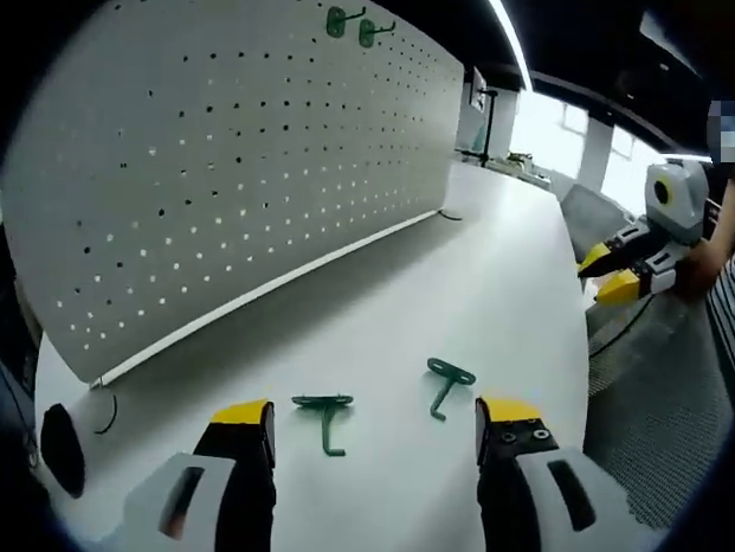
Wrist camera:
<question>Say whether the surface at (236, 151) is located less than 74 millimetres from the camera that shot this. Answer yes or no.</question>
<answer>no</answer>
<question>camera to the surface at (175, 276) distance pls
Roughly is fine.</question>
<answer>The camera is 180 millimetres from the surface at (175, 276).</answer>
<question>So is the surface at (284, 149) further from the camera than 400 millimetres, would you say? Answer yes or no.</question>
<answer>no</answer>
<question>What's the length of the vector from the surface at (185, 361) to the surface at (284, 149)? Roughly is fine.</question>
<answer>It comes to 227 millimetres.</answer>
<question>Looking at this photo, what's the depth of the surface at (479, 257)? Roughly is fine.</question>
<answer>About 391 millimetres.</answer>
<question>depth from camera for the surface at (185, 361)
Roughly is fine.</question>
<answer>Its depth is about 181 millimetres.</answer>
<question>In three-dimensional space, how far apart are the surface at (479, 257) and the surface at (265, 443)? Roughly is fine.</question>
<answer>Roughly 401 millimetres.</answer>
